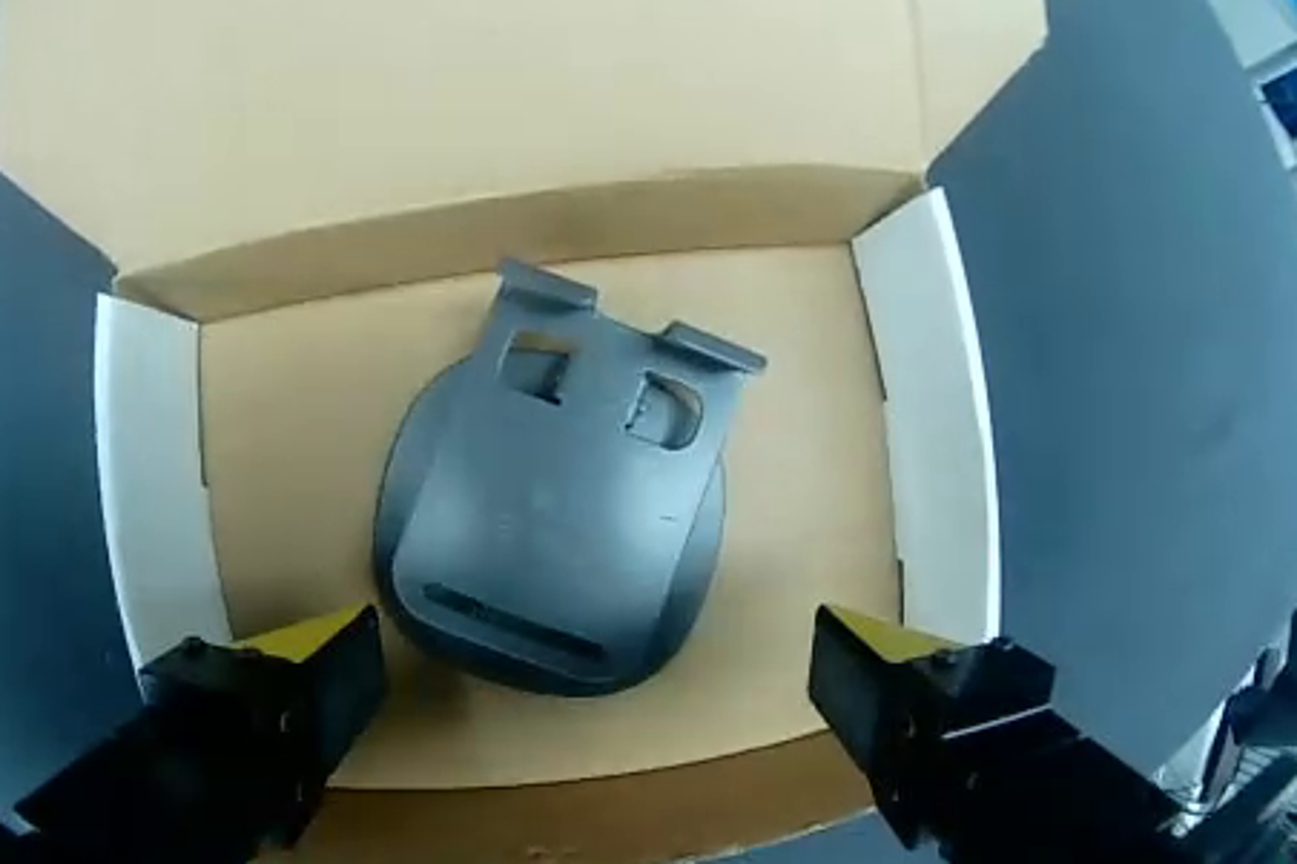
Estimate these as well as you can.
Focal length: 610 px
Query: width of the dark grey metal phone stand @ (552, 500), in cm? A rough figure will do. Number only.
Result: 9
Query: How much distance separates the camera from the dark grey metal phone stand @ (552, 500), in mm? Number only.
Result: 129
